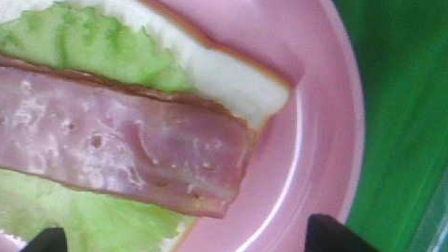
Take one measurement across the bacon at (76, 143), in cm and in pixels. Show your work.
Physical size ≈ 4.8 cm
Edges: (67, 185), (93, 74)
Size in the image = sqrt((93 - 67)^2 + (185 - 74)^2) = 114 px
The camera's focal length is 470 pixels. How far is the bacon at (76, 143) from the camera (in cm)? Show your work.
Depth = focal length * physical size / size in the image = 470 * 4.8 / 114 = 19.8 cm
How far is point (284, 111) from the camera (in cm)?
20.1
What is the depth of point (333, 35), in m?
0.170
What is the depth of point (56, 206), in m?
0.205
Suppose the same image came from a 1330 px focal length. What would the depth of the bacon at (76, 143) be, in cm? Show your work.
Depth = focal length * physical size / size in the image = 1330 * 4.8 / 114 = 56.0 cm
